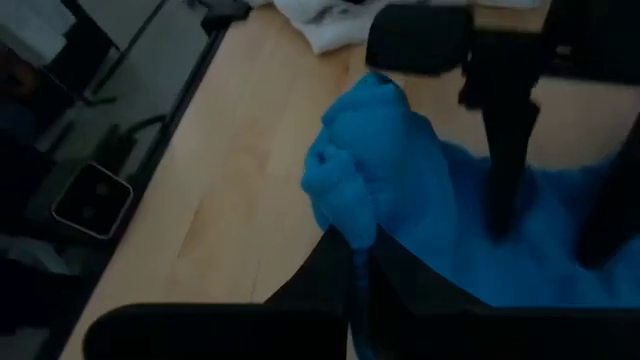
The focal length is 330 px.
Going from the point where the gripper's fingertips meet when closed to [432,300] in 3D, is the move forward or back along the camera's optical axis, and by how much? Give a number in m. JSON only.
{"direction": "back", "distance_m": 0.049}

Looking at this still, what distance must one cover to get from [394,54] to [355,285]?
10.1 centimetres

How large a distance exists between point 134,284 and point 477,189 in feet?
0.727

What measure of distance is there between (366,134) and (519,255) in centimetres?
10.4

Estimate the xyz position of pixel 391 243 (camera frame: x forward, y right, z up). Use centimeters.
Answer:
(8.9, 1.9, -1.7)

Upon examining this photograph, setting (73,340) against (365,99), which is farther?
(73,340)

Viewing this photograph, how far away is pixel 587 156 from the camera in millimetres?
180

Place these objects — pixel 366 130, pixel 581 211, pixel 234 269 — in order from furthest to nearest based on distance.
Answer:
pixel 234 269
pixel 581 211
pixel 366 130

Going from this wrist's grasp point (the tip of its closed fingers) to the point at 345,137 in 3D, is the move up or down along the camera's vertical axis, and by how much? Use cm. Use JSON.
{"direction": "up", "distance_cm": 3.3}

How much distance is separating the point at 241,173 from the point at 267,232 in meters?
0.057

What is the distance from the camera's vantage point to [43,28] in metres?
1.790

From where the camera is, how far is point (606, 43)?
0.361 feet

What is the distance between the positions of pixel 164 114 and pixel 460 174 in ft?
0.871

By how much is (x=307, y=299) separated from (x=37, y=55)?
94.11 inches

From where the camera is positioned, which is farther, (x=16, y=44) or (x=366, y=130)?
(x=16, y=44)

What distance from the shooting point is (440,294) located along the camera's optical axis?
62mm

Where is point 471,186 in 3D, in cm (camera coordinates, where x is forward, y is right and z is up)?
(16.6, 7.6, -0.2)

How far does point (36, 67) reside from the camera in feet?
5.761

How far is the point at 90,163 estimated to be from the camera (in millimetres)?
219

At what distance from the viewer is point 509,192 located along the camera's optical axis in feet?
0.487

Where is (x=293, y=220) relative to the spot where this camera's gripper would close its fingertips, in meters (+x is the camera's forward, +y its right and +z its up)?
(0.101, -0.029, -0.006)

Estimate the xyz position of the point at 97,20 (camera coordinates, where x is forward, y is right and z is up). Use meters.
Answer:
(2.215, -1.547, 1.111)

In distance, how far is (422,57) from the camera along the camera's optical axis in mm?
137

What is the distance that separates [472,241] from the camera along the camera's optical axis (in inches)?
6.14

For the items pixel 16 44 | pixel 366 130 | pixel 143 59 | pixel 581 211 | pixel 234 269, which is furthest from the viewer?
pixel 143 59

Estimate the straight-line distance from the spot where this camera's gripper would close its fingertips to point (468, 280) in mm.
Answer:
72

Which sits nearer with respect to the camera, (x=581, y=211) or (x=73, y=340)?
(x=581, y=211)
